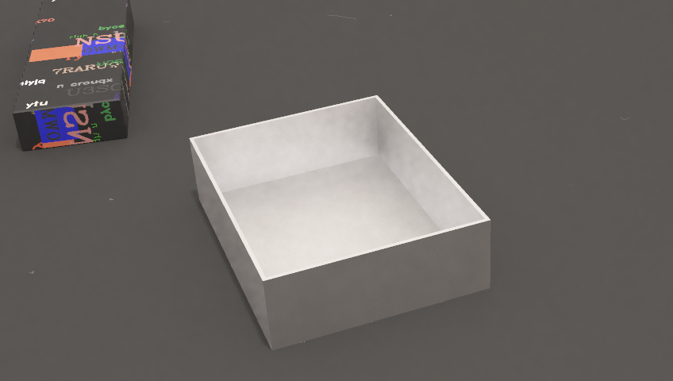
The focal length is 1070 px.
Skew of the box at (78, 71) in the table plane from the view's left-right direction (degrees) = 82 degrees
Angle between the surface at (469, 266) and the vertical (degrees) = 0 degrees
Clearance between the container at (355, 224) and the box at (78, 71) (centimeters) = 8 cm
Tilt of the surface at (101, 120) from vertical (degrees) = 0 degrees
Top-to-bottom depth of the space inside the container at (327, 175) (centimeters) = 3 cm
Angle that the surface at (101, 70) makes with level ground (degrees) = 0 degrees
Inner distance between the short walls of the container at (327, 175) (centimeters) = 12 cm
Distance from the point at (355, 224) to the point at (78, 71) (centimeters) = 22 cm
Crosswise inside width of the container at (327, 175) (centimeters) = 10 cm
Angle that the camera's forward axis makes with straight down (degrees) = 58 degrees
